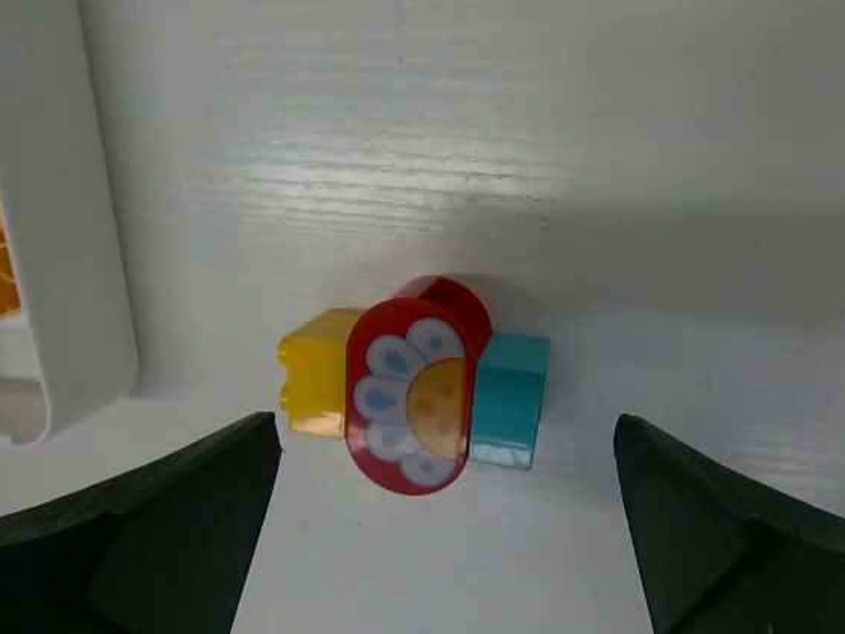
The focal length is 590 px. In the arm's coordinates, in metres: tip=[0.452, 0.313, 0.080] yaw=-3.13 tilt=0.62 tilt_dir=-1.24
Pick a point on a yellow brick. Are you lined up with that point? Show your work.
Yellow brick: pixel (311, 353)
Spot straight below the gripper: (463, 399)
Offset right in the image ≈ -0.047 m
Offset up in the image ≈ 0.011 m
Image right, in the arm's axes = (cos(yaw), sin(yaw)) = (cos(-3.13), sin(-3.13)) = (-1.000, -0.012)
Image up, in the arm's axes = (-sin(yaw), cos(yaw)) = (0.012, -1.000)
Move = offset right × image right + offset up × image up = -0.047 × (-1.000, -0.012) + 0.011 × (0.012, -1.000) = (0.047, -0.010) m
Target = tip + move = (0.452, 0.313) + (0.047, -0.010) = (0.499, 0.303) m
Distance to move = √(0.047² + (-0.010)²) = 0.048 m
Lined up (within 0.02 m)? 0.048 ≥ 0.02, so no
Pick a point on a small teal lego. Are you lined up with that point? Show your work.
Small teal lego: pixel (511, 365)
Spot straight below the gripper: (463, 399)
Offset right in the image ≈ 0.013 m
Offset up in the image ≈ 0.010 m
Image right, in the arm's axes = (cos(yaw), sin(yaw)) = (cos(-3.13), sin(-3.13)) = (-1.000, -0.012)
Image up, in the arm's axes = (-sin(yaw), cos(yaw)) = (0.012, -1.000)
Move = offset right × image right + offset up × image up = 0.013 × (-1.000, -0.012) + 0.010 × (0.012, -1.000) = (-0.013, -0.010) m
Target = tip + move = (0.452, 0.313) + (-0.013, -0.010) = (0.439, 0.303) m
Distance to move = √((-0.013)² + (-0.010)²) = 0.016 m
Lined up (within 0.02 m)? 0.016 < 0.02, so yes
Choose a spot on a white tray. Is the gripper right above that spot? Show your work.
White tray: pixel (51, 364)
Spot straight below the gripper: (463, 399)
Offset right in the image ≈ -0.129 m
Offset up in the image ≈ 0.005 m
Image right, in the arm's axes = (cos(yaw), sin(yaw)) = (cos(-3.13), sin(-3.13)) = (-1.000, -0.012)
Image up, in the arm's axes = (-sin(yaw), cos(yaw)) = (0.012, -1.000)
Move = offset right × image right + offset up × image up = -0.129 × (-1.000, -0.012) + 0.005 × (0.012, -1.000) = (0.129, -0.003) m
Target = tip + move = (0.452, 0.313) + (0.129, -0.003) = (0.581, 0.310) m
Distance to move = √(0.129² + (-0.003)²) = 0.129 m
Lined up (within 0.02 m)? 0.129 ≥ 0.02, so no
